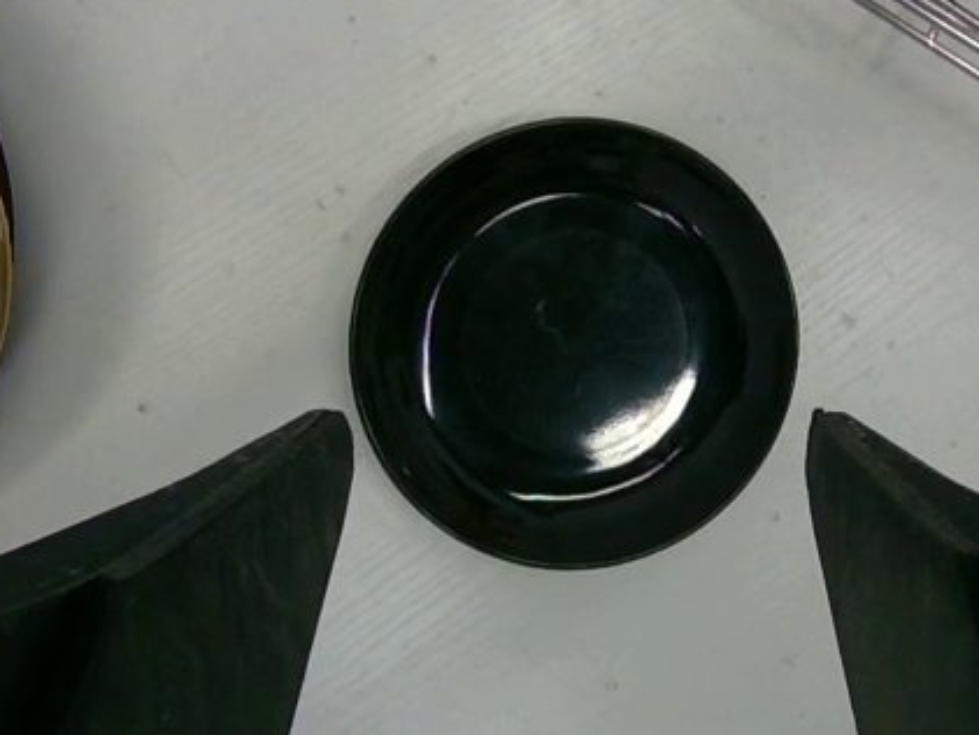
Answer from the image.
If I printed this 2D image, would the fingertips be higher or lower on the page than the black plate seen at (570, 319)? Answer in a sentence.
In the 2D image, the fingertips appear lower than the black plate seen at (570, 319).
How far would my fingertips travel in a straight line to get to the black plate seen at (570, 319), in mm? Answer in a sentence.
Distance is 160 mm.
